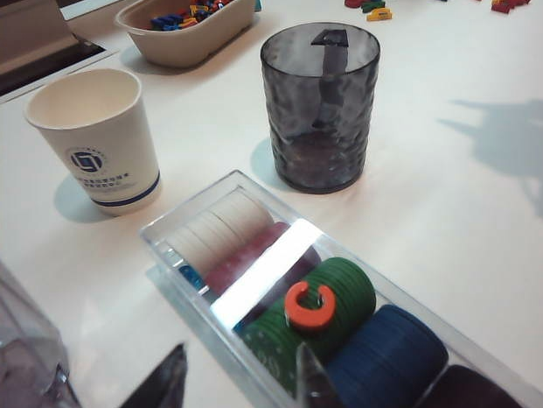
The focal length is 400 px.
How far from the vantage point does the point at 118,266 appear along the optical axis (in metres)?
0.27

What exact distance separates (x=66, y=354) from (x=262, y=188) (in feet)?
0.48

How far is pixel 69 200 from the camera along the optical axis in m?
0.32

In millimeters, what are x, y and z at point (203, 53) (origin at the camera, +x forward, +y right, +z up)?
(447, -76, 168)

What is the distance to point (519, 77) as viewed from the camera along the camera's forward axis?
38.2 cm

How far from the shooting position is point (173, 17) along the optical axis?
1.573ft

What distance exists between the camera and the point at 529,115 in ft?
1.12

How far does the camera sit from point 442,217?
27.2 centimetres

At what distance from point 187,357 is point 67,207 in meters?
0.17

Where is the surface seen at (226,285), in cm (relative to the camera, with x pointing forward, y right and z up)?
(20.3, -2.3, -4.2)

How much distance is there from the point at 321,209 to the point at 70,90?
19.4 centimetres

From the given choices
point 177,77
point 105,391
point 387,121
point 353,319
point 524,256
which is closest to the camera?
point 353,319

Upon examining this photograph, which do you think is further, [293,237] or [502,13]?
[502,13]

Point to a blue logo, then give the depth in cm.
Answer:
(87, 161), 25.5 cm

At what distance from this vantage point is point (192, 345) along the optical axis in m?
0.23

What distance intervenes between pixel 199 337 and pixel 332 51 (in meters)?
0.21

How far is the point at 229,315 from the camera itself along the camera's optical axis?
0.20m

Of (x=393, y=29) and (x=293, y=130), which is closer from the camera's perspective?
(x=293, y=130)
